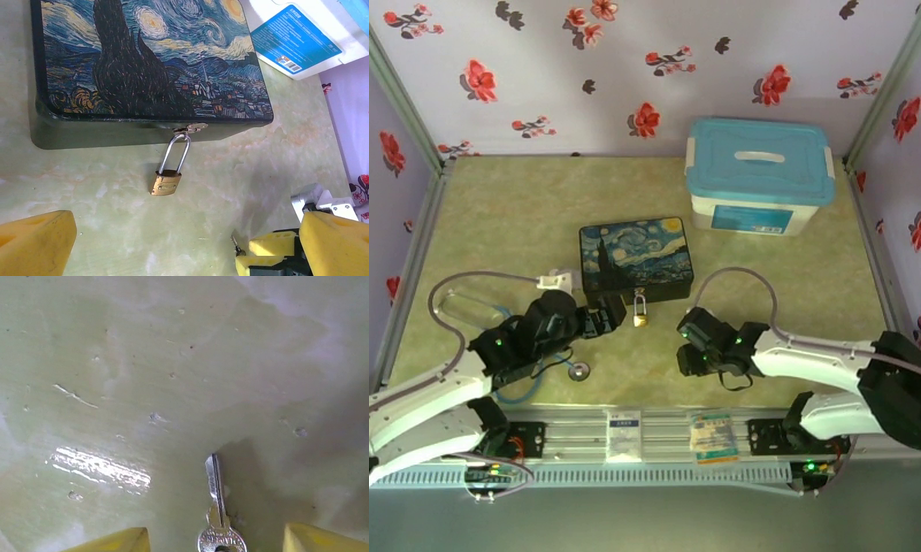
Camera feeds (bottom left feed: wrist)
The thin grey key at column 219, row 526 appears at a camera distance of 4 inches.
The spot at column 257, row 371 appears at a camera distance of 4 inches.
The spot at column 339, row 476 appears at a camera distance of 4 inches.
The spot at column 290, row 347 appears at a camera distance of 4 inches.
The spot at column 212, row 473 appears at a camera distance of 4 inches.
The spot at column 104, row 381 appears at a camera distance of 4 inches.
